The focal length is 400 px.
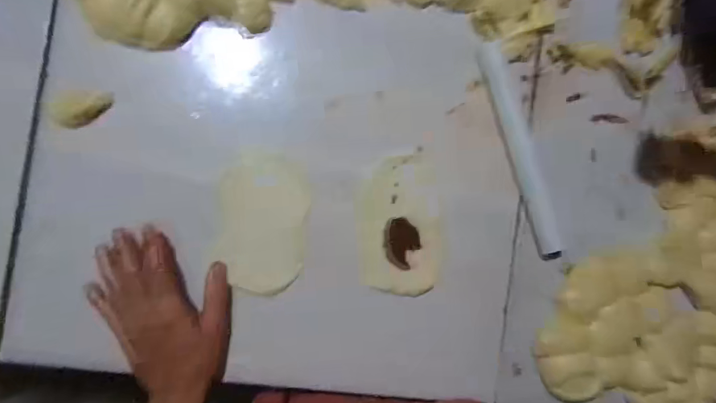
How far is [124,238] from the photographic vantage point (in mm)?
381

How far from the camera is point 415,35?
1.448ft

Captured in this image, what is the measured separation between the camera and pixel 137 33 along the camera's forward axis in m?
0.393

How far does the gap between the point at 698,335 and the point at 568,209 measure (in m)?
0.214

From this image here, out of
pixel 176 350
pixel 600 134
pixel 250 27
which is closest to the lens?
pixel 176 350

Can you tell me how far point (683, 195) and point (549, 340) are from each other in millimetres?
222

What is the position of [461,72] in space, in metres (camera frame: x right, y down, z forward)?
(0.114, -0.142, 0.444)

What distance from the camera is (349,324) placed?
0.448 meters

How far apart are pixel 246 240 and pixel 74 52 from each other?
24.6cm

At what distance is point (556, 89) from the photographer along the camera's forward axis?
45.2 cm

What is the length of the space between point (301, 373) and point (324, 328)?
0.051 meters

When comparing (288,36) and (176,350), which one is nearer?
(176,350)

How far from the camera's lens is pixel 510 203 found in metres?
0.446

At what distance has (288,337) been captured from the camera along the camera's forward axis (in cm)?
42.6

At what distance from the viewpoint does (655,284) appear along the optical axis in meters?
0.448

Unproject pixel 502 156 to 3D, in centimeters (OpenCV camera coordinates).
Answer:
(16.0, -5.0, 44.6)

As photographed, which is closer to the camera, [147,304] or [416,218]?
[147,304]

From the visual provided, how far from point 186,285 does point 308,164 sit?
0.582 feet

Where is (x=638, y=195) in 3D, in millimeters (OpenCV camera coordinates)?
(315, -7, 454)

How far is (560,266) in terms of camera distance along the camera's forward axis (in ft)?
1.465

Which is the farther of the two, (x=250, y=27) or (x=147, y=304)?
(x=250, y=27)

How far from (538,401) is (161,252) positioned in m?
0.420

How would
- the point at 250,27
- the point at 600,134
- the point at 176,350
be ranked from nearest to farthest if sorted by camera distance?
the point at 176,350 → the point at 250,27 → the point at 600,134
